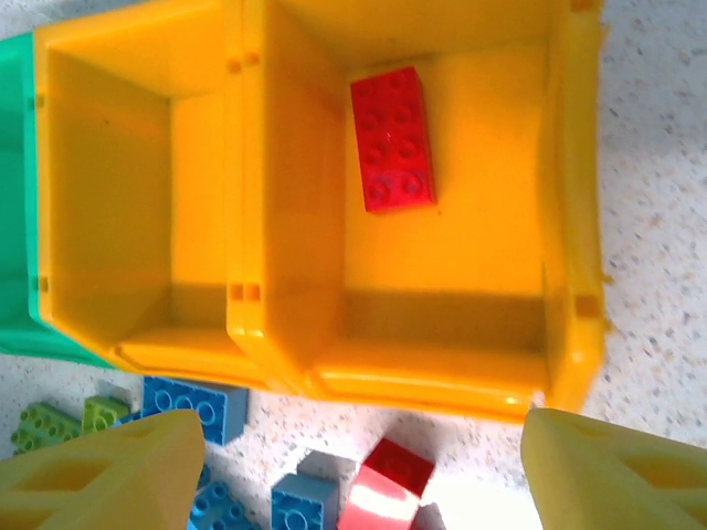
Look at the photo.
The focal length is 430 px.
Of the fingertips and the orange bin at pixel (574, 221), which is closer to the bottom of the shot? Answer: the fingertips
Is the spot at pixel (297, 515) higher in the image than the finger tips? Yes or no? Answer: no
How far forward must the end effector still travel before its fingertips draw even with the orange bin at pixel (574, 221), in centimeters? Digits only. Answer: 5.1
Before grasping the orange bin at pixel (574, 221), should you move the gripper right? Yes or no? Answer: yes
